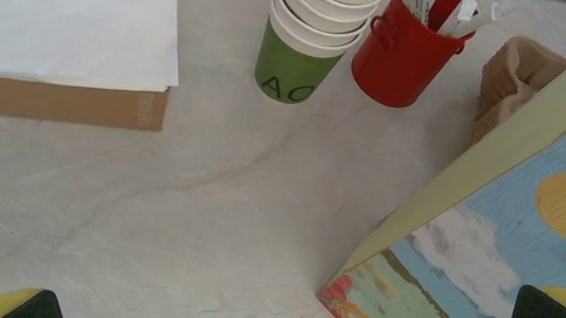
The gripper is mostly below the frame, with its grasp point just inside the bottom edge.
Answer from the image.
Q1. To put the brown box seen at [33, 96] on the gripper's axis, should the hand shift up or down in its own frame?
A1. down

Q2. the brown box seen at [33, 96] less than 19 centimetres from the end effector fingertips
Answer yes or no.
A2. no

